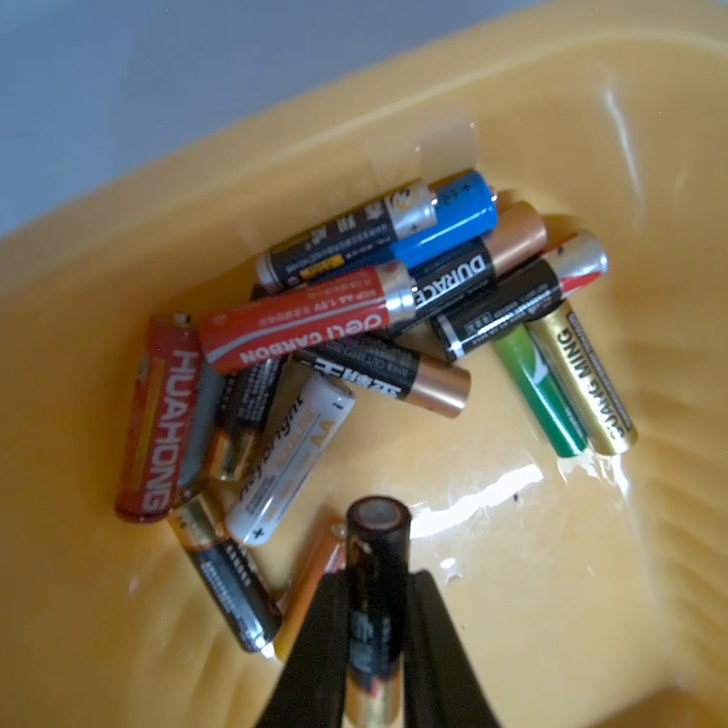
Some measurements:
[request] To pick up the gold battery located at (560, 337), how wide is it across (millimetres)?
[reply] About 12 millimetres.
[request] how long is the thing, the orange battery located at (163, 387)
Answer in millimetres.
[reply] About 48 millimetres.
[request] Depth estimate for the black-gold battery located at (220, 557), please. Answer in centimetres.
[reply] About 11.3 centimetres.
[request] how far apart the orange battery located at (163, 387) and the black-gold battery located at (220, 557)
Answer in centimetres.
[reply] About 5.0 centimetres.
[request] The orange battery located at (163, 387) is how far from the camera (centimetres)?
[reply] About 9.4 centimetres.
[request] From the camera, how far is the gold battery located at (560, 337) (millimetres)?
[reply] About 109 millimetres.
